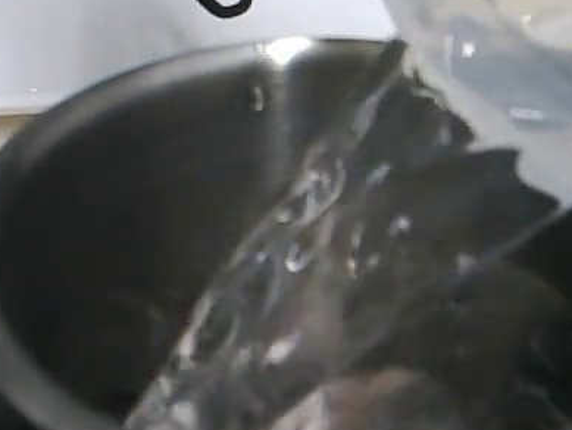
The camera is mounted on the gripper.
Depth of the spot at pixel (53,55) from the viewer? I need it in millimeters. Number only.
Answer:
266
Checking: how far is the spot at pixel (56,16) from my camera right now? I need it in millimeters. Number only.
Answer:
287
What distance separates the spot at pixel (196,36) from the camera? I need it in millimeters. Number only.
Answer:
284
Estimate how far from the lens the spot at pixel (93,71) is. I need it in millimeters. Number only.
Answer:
260
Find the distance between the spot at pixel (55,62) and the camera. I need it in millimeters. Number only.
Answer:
263
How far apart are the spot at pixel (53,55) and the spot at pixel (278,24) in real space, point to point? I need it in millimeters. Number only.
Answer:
91
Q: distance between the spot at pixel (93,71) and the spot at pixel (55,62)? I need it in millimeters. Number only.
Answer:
15
